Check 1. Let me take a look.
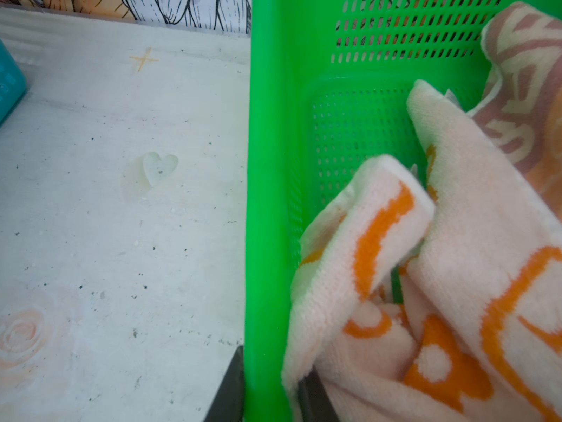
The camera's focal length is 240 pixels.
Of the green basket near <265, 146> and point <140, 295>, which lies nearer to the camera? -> the green basket near <265, 146>
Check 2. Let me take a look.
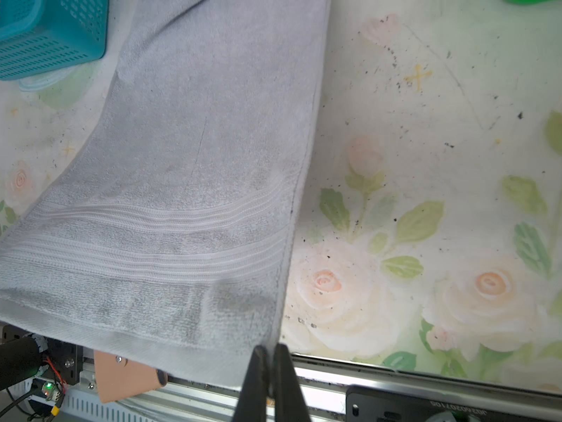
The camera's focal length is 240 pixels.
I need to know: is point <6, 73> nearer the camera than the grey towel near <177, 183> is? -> no
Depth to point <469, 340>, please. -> ~22.8 cm
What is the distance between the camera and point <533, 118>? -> ~23.2 cm
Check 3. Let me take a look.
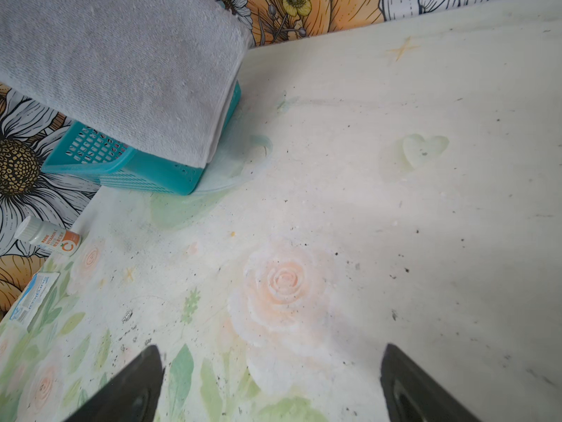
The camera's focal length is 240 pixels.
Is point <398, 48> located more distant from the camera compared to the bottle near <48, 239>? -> no
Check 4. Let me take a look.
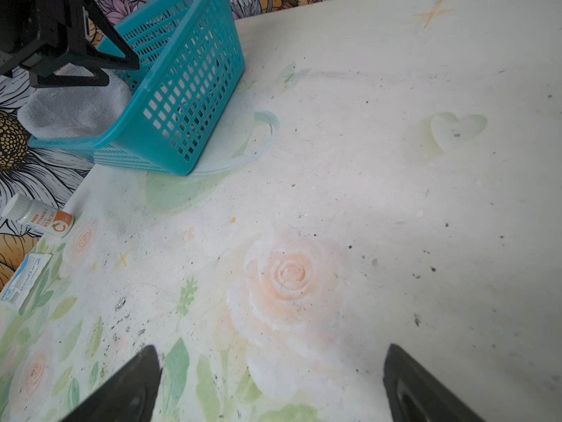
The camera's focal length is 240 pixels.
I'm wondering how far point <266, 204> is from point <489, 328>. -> ~17.5 cm
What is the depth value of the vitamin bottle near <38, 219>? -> ~38.0 cm
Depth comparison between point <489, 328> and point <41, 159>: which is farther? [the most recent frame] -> point <41, 159>
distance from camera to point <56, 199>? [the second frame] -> ~21.8 cm
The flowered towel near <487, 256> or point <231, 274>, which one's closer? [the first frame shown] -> the flowered towel near <487, 256>
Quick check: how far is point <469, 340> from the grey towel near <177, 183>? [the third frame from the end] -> ~31.6 cm
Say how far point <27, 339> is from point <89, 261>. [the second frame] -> ~34.8 cm
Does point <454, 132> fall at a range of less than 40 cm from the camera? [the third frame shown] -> yes
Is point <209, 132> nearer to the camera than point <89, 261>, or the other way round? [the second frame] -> point <89, 261>
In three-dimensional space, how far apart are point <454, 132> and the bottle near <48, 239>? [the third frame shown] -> ~60.1 cm
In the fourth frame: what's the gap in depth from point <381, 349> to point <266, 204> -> ~9.1 cm
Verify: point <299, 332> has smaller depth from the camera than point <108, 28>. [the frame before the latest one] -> yes
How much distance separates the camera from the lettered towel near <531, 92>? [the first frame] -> ~16.3 cm
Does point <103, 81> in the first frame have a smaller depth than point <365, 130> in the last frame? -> no
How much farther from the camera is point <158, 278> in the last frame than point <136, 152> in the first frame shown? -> 3.5 cm
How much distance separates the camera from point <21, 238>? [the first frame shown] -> ~18.9 cm
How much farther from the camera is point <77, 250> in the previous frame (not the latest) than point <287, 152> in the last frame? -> 18.3 cm
